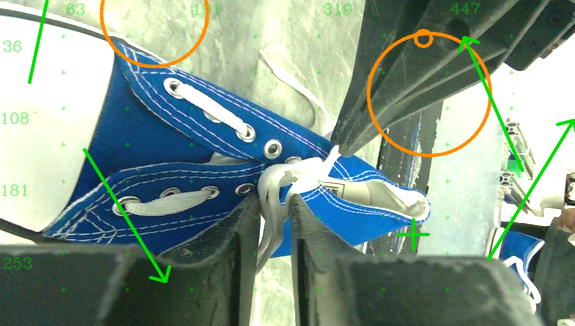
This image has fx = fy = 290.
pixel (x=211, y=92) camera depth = 0.125 metres.
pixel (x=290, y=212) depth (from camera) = 0.123 metres.
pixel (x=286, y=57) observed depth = 0.209 metres.
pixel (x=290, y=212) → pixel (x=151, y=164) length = 0.058 metres.
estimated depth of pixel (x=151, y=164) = 0.112 metres.
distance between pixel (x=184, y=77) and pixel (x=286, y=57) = 0.107 metres.
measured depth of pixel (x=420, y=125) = 0.350 metres.
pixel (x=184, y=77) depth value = 0.120 metres.
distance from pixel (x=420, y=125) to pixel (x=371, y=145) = 0.103 metres.
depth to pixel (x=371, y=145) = 0.287 metres.
